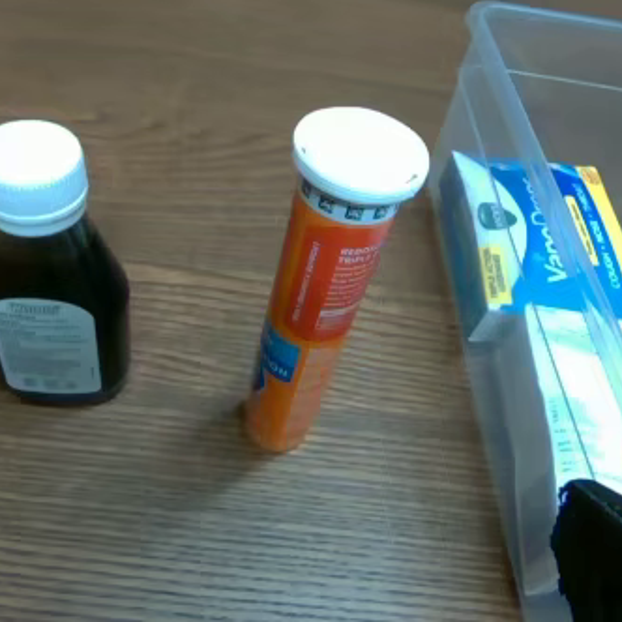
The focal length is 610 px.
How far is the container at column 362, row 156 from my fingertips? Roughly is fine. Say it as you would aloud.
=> three inches
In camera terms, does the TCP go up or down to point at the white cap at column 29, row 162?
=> up
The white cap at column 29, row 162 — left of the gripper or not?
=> yep
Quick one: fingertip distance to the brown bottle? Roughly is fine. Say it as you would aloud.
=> five inches
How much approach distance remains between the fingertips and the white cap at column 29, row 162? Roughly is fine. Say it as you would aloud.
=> four inches
